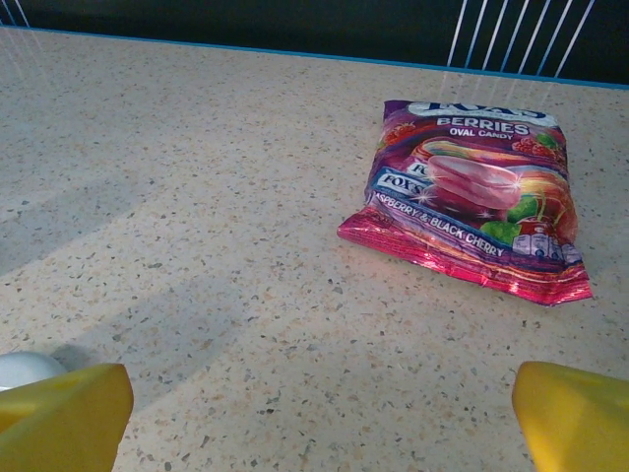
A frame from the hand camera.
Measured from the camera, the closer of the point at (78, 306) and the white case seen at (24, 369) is the white case seen at (24, 369).
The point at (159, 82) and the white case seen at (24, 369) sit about 28.4 cm from each other.
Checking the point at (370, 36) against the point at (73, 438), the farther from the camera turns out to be the point at (370, 36).
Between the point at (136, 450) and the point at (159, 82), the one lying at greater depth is the point at (159, 82).
